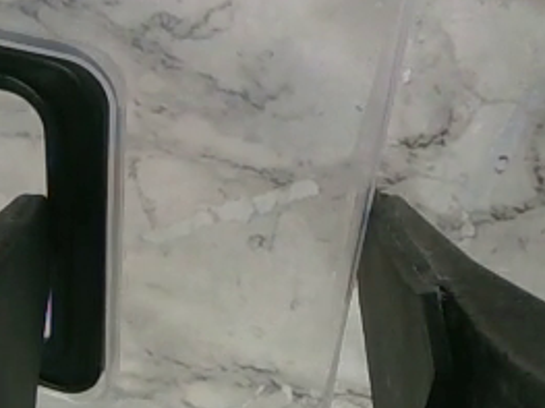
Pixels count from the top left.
Of the spot at (3, 380) and the spot at (79, 245), the one farther from the camera is the spot at (79, 245).
In the real scene, the spot at (3, 247) and the spot at (67, 253) are separated by 0.032 m, point to point.
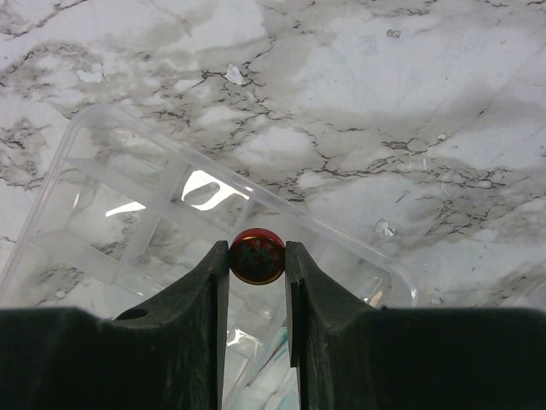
Of the spot at (249, 331) and the spot at (514, 313), the one farther from the camera is the spot at (249, 331).
In the real scene, the spot at (227, 395) and the spot at (288, 49) are separated by 0.211 m, point to point.
